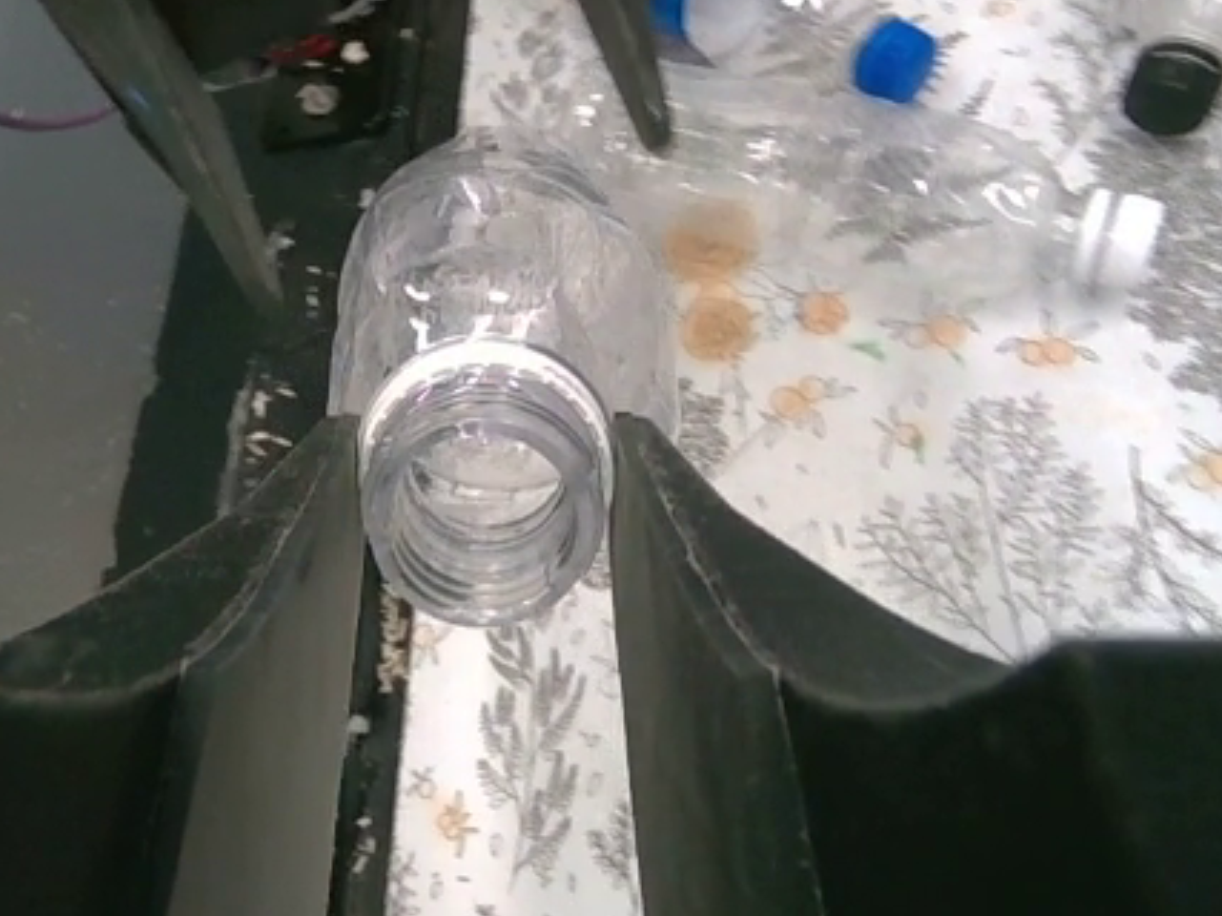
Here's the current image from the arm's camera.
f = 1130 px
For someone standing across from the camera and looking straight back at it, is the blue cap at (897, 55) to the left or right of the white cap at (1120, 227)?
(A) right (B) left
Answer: A
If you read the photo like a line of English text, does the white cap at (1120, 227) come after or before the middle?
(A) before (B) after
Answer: B
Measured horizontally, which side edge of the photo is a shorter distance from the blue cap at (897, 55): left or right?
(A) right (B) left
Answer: A
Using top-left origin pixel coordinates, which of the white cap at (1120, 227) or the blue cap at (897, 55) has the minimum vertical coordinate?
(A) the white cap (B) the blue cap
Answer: B
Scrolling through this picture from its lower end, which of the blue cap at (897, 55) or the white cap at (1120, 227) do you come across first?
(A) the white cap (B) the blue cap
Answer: A
